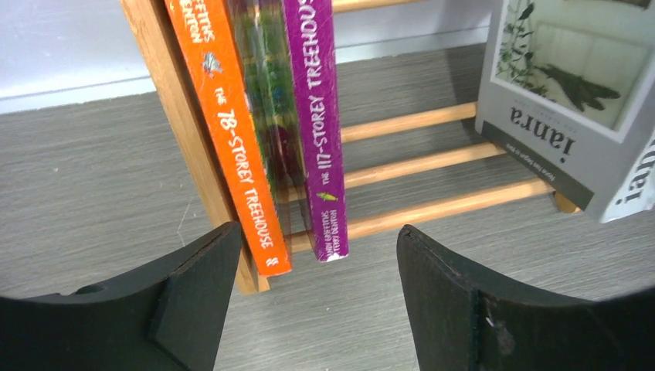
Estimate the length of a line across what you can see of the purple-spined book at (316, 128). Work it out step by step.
Physical size ≈ 2.1 cm
Endpoints: (300, 131), (339, 126)
Apparent size = √((339 − 300)² + (131 − 126)²) = 39 px
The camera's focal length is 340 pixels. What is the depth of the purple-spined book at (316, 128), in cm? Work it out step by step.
Distance from the camera = focal length × physical size ÷ apparent size = 340 × 2.1 ÷ 39 = 18.3 cm
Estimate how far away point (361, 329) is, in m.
0.338
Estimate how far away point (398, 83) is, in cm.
39.3
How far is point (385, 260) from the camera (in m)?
0.353
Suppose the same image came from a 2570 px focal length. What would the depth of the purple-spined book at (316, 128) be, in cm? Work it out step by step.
Distance from the camera = focal length × physical size ÷ apparent size = 2570 × 2.1 ÷ 39 = 138.4 cm
